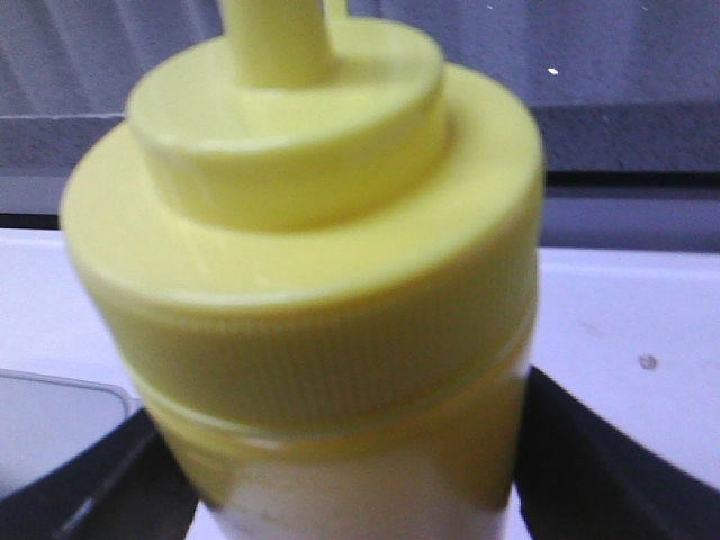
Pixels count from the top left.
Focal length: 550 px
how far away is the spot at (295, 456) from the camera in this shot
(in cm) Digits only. 6.5
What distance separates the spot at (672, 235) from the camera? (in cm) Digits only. 33.8
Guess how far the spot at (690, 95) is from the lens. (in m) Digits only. 0.285
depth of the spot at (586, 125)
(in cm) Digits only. 29.8
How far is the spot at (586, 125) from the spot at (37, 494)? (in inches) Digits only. 11.7
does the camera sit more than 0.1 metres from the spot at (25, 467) Yes
